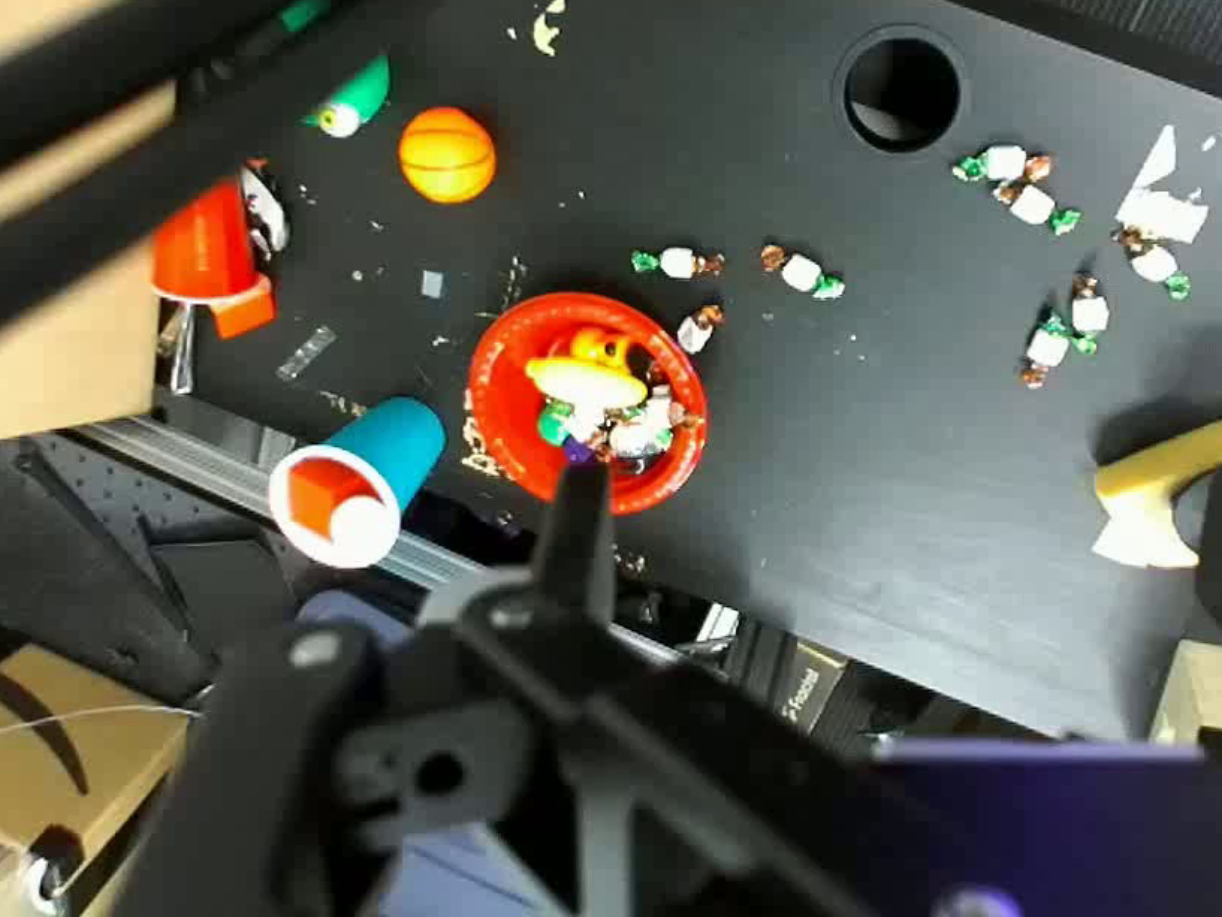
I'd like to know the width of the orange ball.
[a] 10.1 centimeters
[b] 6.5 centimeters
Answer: b
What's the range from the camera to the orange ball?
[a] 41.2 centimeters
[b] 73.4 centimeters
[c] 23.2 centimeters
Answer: b
